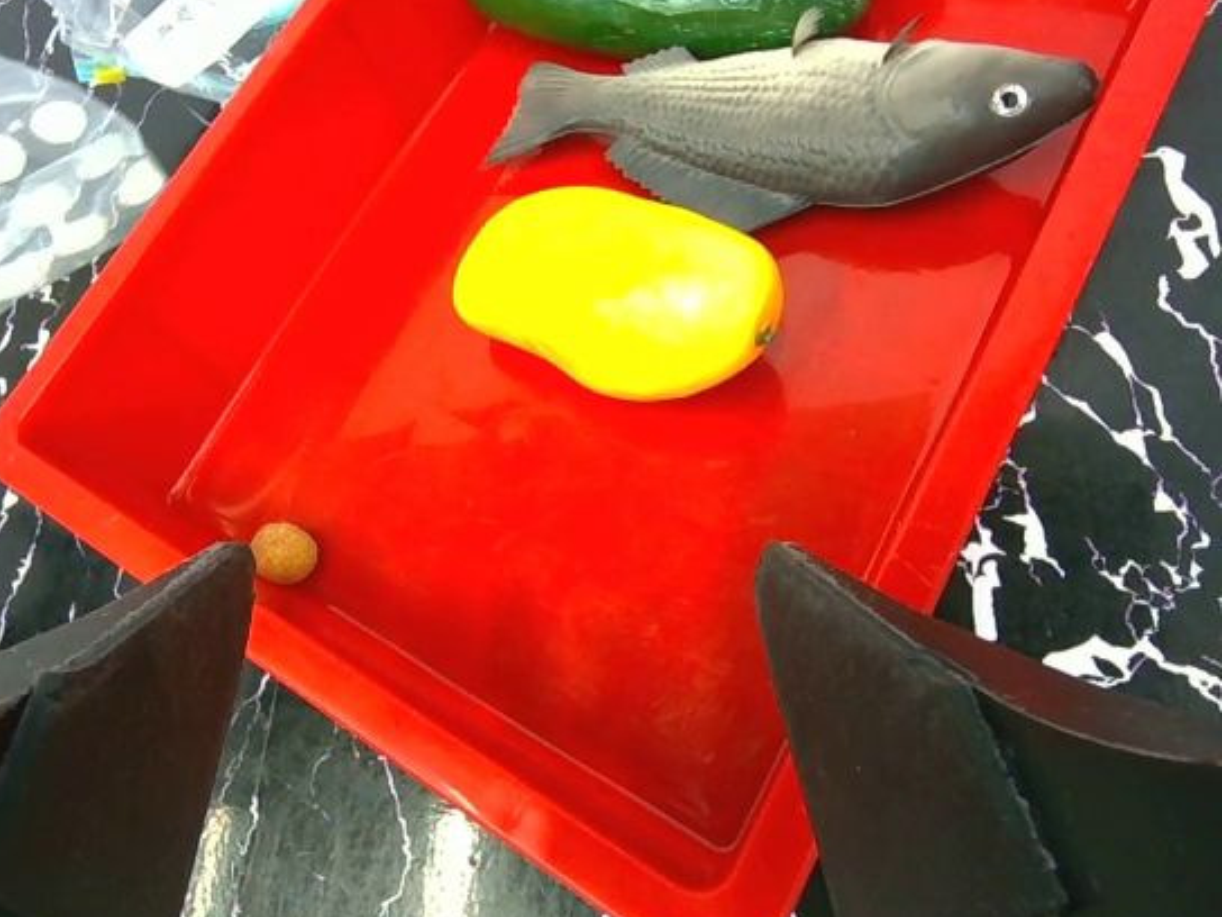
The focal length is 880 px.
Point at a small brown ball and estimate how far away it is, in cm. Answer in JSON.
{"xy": [286, 554], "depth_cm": 31.4}
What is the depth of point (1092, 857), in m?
0.064
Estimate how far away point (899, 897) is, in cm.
9.6
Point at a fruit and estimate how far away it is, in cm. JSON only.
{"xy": [645, 297], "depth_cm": 27.1}
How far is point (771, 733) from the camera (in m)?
0.260
